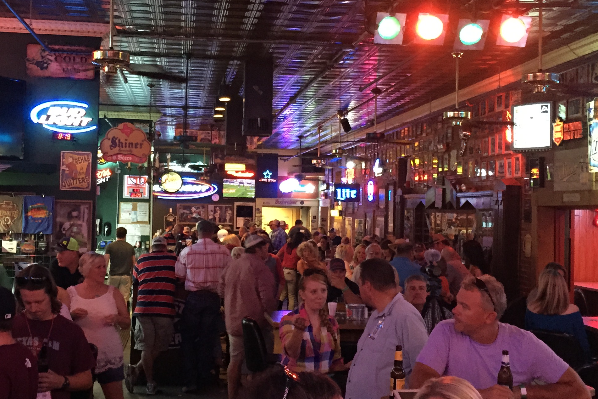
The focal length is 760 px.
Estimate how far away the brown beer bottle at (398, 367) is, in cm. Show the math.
Edges: (396, 344), (399, 389)
True size ≈ 26.0 cm
Apparent size = √((399 − 396)² + (389 − 344)²) = 45 px
Distance = focal length × true size / apparent size = 760 × 26.0 / 45 = 439.1 cm
